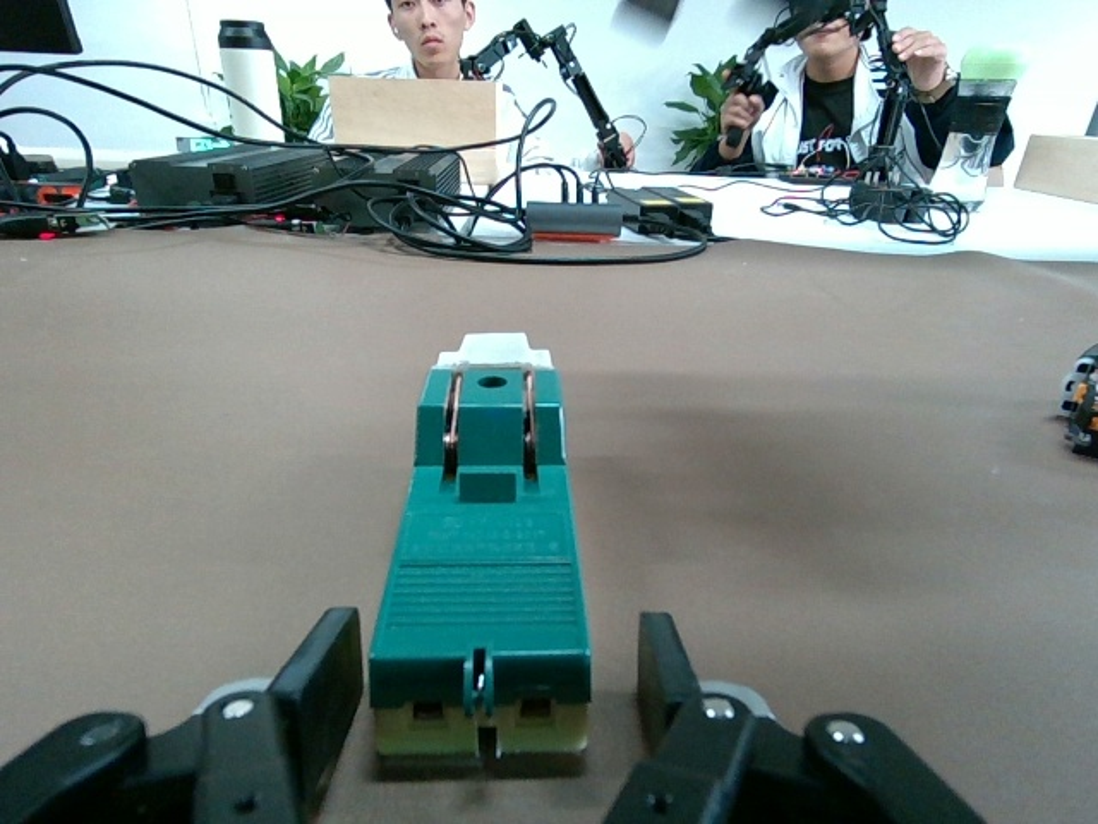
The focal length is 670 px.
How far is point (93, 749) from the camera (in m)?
0.099
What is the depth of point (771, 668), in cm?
16.4
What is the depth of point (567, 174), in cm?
70.6
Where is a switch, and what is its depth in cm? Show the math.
Location: (486, 550)
Edges: (394, 551), (578, 547)
Size in the image = √((578 - 394)² + (551 - 547)²) = 184 px
Real size ≈ 4.3 cm
Distance from the camera = focal length × real size / size in the image = 670 × 4.3 / 184 = 15.7 cm
